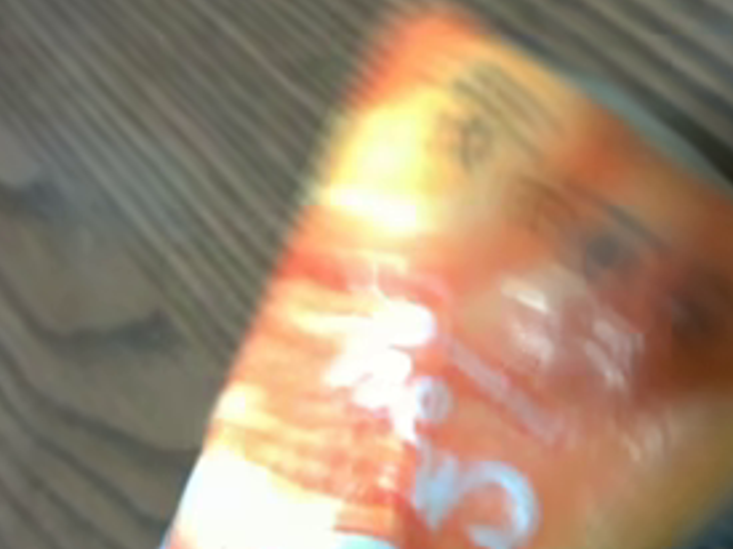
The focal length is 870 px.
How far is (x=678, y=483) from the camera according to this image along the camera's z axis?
6.5 centimetres

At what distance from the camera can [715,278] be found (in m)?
0.067

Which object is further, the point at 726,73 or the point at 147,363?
the point at 147,363

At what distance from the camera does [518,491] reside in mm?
70

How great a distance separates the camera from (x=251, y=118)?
0.131 metres

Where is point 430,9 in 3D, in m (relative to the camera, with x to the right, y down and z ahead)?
(0.009, -0.034, 0.114)

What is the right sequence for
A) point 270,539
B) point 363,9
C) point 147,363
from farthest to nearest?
1. point 147,363
2. point 363,9
3. point 270,539

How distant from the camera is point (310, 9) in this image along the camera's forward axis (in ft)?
0.413

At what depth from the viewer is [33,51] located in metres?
0.163

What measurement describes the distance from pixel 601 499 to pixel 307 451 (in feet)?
0.099

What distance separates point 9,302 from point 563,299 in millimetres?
123

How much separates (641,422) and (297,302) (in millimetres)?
37

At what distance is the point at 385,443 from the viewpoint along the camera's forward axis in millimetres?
79

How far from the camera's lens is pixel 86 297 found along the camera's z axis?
5.99 inches

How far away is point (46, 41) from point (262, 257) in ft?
0.209

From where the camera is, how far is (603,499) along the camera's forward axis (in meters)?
0.067

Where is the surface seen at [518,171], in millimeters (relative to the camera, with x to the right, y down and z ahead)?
(14, -9, 76)

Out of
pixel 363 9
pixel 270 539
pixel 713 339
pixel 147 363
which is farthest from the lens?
pixel 147 363

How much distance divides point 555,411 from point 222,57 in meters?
0.087

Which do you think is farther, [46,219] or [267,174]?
[46,219]

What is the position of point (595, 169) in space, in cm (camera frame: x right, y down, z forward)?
(2.0, -0.9, 7.2)

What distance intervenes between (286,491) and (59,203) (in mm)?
90

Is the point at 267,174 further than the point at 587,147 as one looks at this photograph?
Yes
